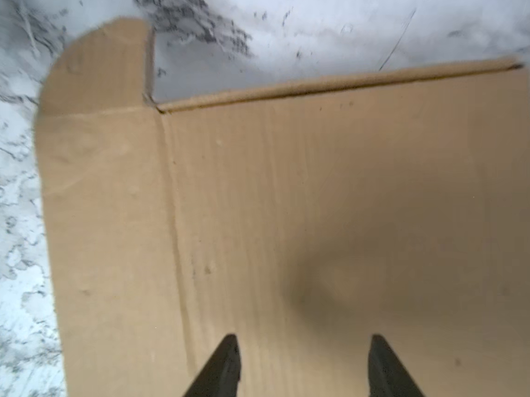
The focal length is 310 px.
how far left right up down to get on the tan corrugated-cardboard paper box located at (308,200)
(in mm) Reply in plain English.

Slide 1 mm left and 25 mm up.

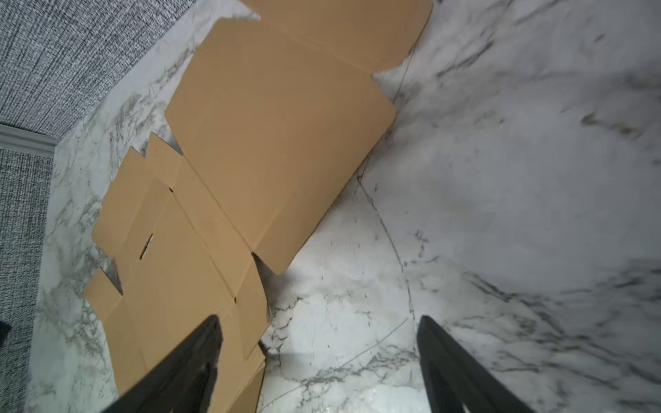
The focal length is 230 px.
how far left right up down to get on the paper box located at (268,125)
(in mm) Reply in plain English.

Slide 47 mm left and 54 mm up.

